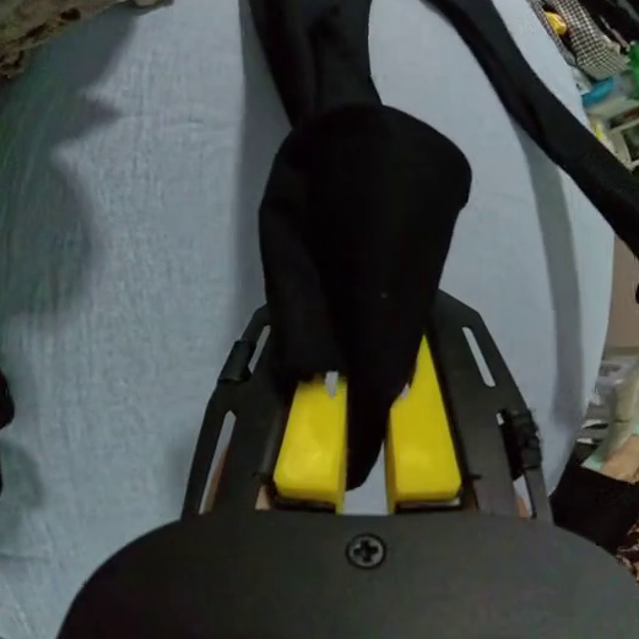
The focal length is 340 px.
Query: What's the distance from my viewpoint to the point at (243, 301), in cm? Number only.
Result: 28.7
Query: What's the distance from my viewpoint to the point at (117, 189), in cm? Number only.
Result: 24.2
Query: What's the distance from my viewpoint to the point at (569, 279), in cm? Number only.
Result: 53.3
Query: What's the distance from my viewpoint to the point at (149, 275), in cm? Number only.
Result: 25.4
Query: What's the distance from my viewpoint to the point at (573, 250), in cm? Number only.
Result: 54.9
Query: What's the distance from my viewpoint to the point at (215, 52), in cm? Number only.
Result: 27.4
